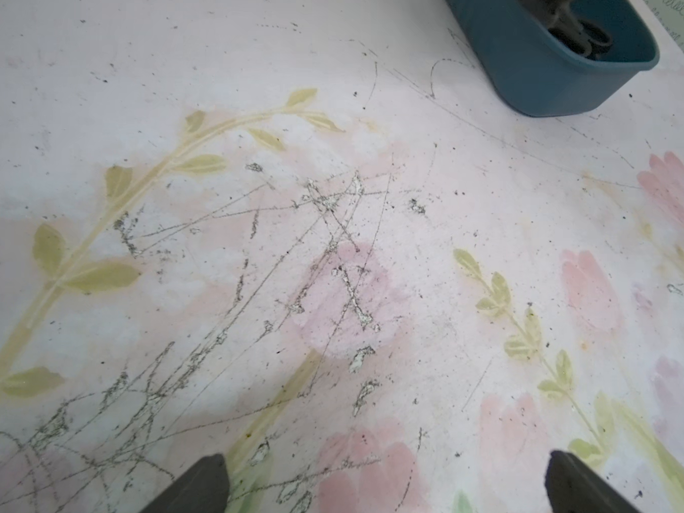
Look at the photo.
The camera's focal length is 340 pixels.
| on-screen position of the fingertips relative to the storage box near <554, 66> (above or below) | below |
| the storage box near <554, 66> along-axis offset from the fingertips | 9.9 inches |
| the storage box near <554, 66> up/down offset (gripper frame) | up: 4.3 inches |
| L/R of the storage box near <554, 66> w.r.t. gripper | right |
